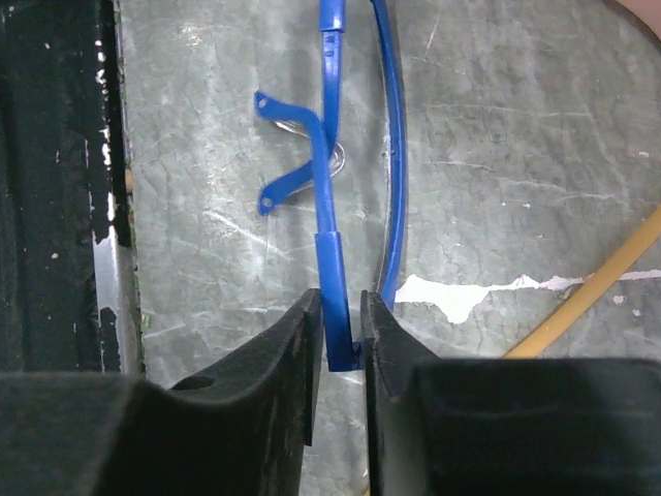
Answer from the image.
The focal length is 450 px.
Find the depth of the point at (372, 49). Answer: 18.1 cm.
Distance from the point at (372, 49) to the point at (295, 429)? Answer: 15.0 cm.
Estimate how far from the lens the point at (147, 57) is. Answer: 19.0 cm.
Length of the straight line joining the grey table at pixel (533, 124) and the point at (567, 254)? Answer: 5.4 cm.
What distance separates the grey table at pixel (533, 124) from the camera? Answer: 17.4 cm.
